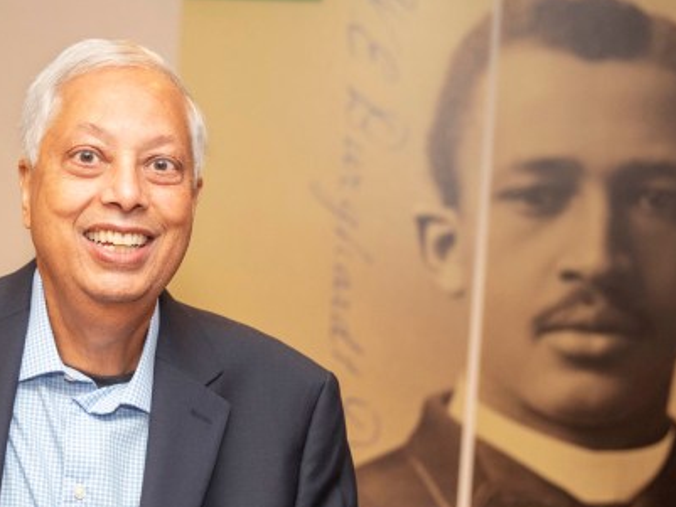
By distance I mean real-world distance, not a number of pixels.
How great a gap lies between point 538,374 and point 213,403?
2182mm

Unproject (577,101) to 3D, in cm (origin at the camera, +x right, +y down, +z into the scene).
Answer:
(62, -39, 358)

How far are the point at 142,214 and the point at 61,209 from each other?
0.29 feet

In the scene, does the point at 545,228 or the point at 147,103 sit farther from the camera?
the point at 545,228

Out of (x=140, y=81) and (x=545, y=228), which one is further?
(x=545, y=228)

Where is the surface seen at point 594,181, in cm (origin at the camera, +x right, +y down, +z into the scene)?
(66, -18, 357)

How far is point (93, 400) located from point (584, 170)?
230 centimetres

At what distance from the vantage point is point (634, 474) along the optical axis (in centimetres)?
355

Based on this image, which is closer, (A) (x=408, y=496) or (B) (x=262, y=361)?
(B) (x=262, y=361)

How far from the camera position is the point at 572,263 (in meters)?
3.57

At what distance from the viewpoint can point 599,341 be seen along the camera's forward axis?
356 centimetres

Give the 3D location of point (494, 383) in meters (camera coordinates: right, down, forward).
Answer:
(0.42, 0.35, 3.58)

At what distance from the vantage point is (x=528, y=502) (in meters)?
3.57

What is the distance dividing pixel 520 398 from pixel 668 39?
100cm

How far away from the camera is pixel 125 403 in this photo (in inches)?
58.9

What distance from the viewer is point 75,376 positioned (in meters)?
1.50

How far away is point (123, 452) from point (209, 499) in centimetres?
11

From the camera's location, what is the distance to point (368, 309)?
11.8 ft

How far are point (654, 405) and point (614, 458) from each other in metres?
0.18

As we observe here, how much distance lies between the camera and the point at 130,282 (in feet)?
4.70

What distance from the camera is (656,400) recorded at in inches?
140
